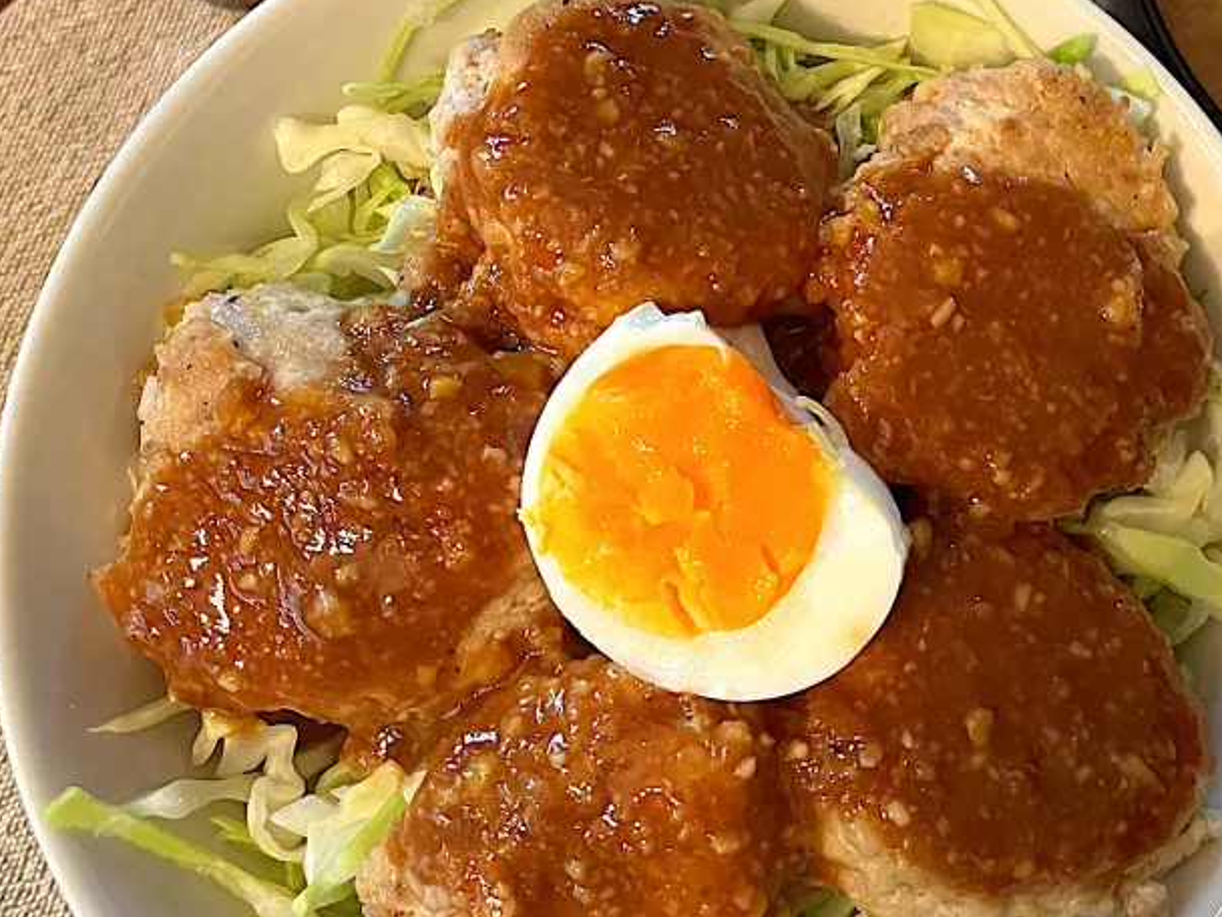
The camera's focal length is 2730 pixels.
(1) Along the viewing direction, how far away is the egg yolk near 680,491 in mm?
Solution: Approx. 361 millimeters.
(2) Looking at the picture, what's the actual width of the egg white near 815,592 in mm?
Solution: Approx. 42 millimeters.
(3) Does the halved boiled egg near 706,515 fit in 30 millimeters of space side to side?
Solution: No.
